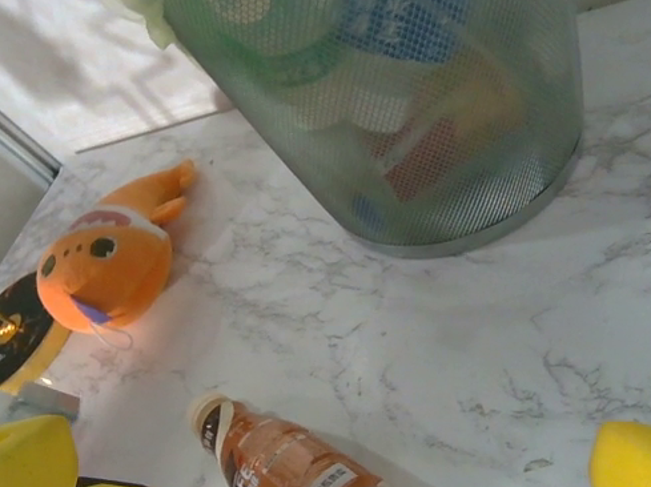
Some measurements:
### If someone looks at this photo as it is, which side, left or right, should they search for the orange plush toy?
left

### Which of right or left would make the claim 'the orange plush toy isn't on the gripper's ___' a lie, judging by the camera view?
left

